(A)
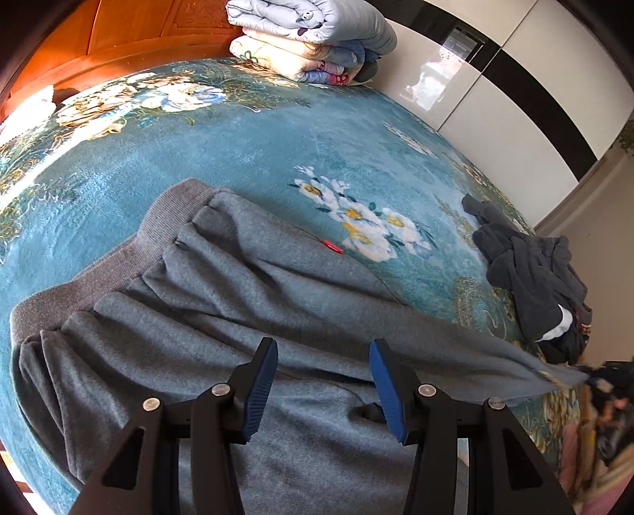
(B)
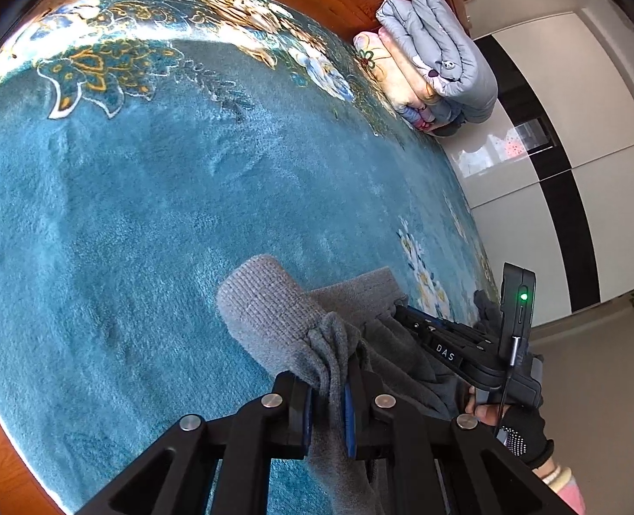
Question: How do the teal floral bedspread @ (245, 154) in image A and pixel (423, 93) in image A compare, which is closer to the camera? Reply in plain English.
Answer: The teal floral bedspread @ (245, 154) in image A is closer.

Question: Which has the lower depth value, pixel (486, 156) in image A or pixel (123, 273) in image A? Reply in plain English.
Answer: I'd say pixel (123, 273) in image A.

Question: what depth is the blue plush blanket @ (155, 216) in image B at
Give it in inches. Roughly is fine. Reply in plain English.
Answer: 5 inches from the camera.

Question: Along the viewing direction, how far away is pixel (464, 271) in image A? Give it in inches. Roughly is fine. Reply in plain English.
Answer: Maybe 15 inches.

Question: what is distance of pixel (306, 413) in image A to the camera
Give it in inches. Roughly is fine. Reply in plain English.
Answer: The depth is 6 inches.

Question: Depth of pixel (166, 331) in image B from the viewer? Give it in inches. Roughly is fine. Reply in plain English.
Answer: Depth: 5 inches.

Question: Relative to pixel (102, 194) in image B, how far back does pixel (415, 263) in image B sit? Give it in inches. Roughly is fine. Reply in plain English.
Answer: Around 12 inches deeper.

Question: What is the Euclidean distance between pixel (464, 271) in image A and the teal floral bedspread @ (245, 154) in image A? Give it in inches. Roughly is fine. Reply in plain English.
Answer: ~16 inches

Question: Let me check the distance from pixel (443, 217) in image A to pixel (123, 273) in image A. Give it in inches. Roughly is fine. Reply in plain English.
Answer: My estimate is 21 inches.

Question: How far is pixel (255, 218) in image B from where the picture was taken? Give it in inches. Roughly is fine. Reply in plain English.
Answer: It's 8 inches away.

